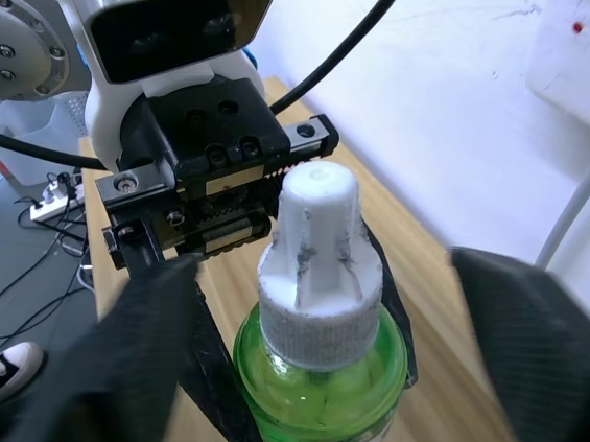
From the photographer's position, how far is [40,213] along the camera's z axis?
1218 millimetres

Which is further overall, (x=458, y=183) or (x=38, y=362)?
(x=38, y=362)

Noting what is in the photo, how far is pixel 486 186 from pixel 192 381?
286 mm

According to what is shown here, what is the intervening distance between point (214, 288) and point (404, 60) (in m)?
0.259

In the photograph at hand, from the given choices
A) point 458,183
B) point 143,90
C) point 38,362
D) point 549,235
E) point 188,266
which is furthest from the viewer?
point 38,362

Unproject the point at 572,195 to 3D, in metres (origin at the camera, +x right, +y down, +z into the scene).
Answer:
(0.169, -0.015, 0.246)

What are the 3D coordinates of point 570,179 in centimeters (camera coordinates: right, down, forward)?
(16.6, -2.5, 24.4)

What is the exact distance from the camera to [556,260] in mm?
278

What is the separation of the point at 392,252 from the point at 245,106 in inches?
10.09

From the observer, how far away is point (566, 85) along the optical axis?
20.4 centimetres

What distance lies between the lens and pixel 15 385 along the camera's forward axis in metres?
0.864

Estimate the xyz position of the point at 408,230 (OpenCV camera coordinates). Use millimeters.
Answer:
(105, 9, 376)

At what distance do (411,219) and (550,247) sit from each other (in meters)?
0.128

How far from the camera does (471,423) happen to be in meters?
0.257

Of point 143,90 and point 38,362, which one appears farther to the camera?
point 38,362

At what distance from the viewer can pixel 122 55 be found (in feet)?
0.341

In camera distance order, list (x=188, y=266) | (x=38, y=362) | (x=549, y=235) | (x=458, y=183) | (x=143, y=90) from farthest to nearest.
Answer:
(x=38, y=362) → (x=458, y=183) → (x=549, y=235) → (x=143, y=90) → (x=188, y=266)

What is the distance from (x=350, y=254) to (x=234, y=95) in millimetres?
79

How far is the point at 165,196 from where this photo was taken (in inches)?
5.01

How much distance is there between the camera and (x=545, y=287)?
0.075 metres

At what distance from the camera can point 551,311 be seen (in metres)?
0.070

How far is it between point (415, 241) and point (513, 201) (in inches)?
3.65
